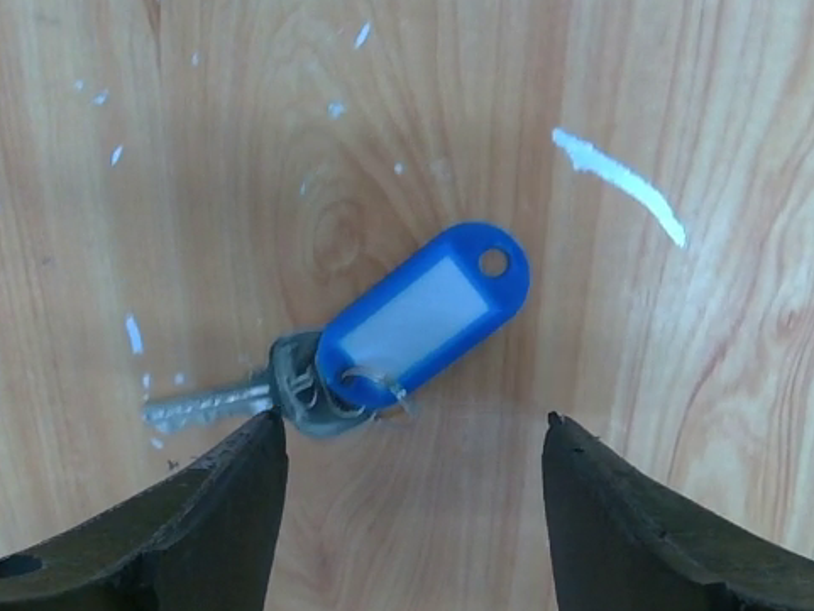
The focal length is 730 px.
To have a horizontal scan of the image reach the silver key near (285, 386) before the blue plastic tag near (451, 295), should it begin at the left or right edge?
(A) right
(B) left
(B)
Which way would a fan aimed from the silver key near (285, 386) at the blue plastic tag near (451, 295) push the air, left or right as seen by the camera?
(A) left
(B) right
(B)
